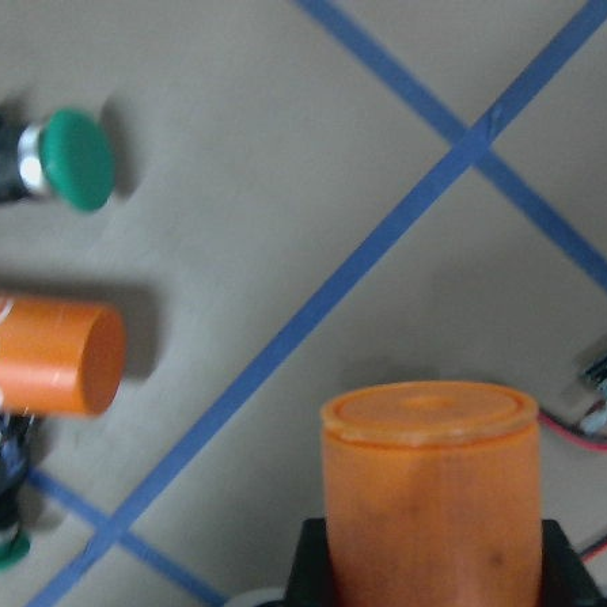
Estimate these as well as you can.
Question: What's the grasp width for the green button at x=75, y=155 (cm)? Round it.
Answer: 2

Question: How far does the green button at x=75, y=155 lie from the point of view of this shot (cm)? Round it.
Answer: 21

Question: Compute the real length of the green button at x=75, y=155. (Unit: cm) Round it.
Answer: 3

